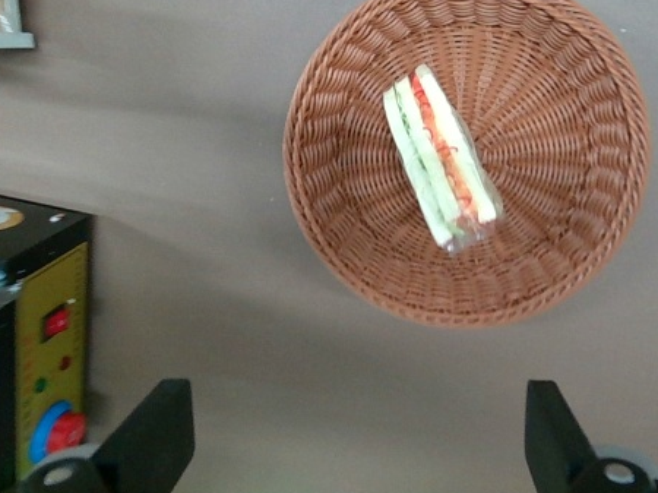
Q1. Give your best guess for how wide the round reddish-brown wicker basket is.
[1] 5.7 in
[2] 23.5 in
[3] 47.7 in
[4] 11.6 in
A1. [4] 11.6 in

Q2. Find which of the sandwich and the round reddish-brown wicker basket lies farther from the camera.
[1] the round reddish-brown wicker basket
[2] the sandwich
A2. [1] the round reddish-brown wicker basket

